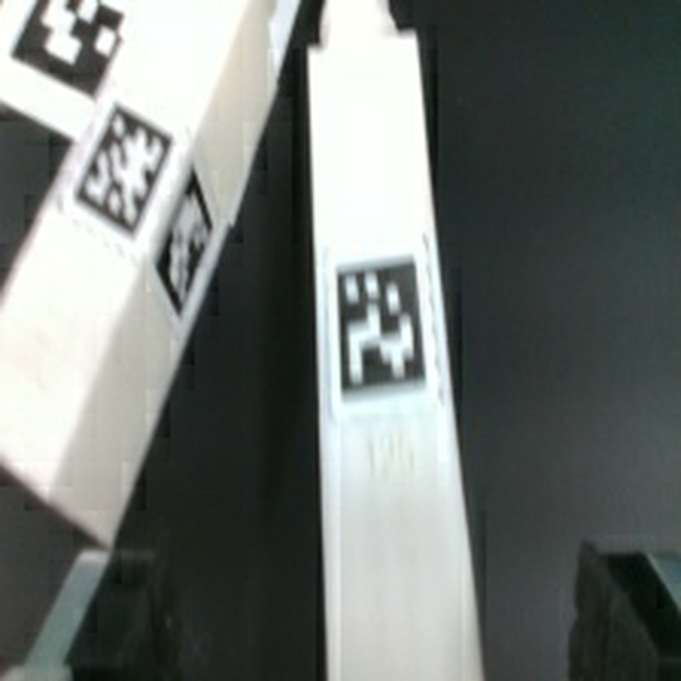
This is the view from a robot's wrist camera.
**Question:** What is the direct line distance between the point at 296,241 and the point at 28,509?
[a] 24 mm [b] 47 mm [c] 90 mm [d] 172 mm
**Answer:** c

**Question:** Is the point at 342,408 farther from the camera than the point at 250,490, or is it the other way around?
[a] the point at 342,408 [b] the point at 250,490
**Answer:** b

**Question:** distance camera the point at 132,342
[a] 289 mm [b] 124 mm [c] 189 mm
**Answer:** b

**Question:** Find the distance between the point at 579,503 and the point at 132,342.
[a] 193 mm [b] 122 mm
**Answer:** b

**Question:** What depth would a depth sensor at the camera report for the point at 579,503?
[a] 270 mm [b] 133 mm [c] 548 mm
**Answer:** b

